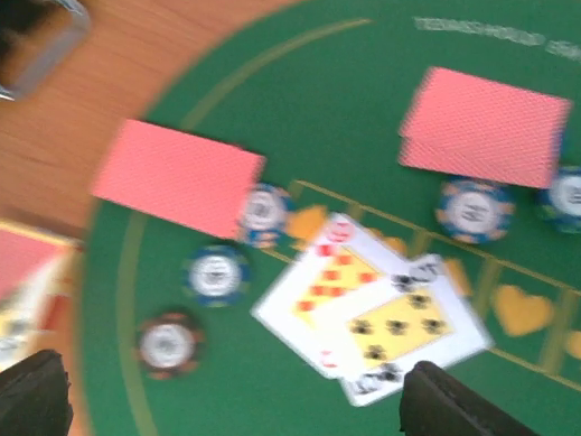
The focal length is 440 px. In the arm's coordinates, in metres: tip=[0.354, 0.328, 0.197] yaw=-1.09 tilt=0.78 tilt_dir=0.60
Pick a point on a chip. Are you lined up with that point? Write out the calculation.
Chip: pixel (476, 207)
Spot straight below the gripper: (275, 376)
Error right in the image: about 0.128 m
Error up in the image: about 0.101 m
Image right, in the arm's axes = (cos(yaw), sin(yaw)) = (cos(-1.09), sin(-1.09)) = (0.462, -0.887)
Image up, in the arm's axes = (-sin(yaw), cos(yaw)) = (0.887, 0.462)
Move = error right * image right + error up * image up = 0.128 * (0.462, -0.887) + 0.101 * (0.887, 0.462) = (0.149, -0.067) m
New position = tip + move = (0.354, 0.328) + (0.149, -0.067) = (0.503, 0.261) m
Distance to move = sqrt(0.149^2 + (-0.067)^2) = 0.163 m
Lined up (within 0.02 m)? 0.163 >= 0.02, so no
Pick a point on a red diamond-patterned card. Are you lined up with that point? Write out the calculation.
Red diamond-patterned card: pixel (476, 127)
Spot straight below the gripper: (275, 376)
Error right in the image: about 0.140 m
Error up in the image: about 0.160 m
Image right, in the arm's axes = (cos(yaw), sin(yaw)) = (cos(-1.09), sin(-1.09)) = (0.462, -0.887)
Image up, in the arm's axes = (-sin(yaw), cos(yaw)) = (0.887, 0.462)
Move = error right * image right + error up * image up = 0.140 * (0.462, -0.887) + 0.160 * (0.887, 0.462) = (0.207, -0.050) m
New position = tip + move = (0.354, 0.328) + (0.207, -0.050) = (0.561, 0.278) m
Distance to move = sqrt(0.207^2 + (-0.050)^2) = 0.213 m
Lined up (within 0.02 m)? 0.213 >= 0.02, so no
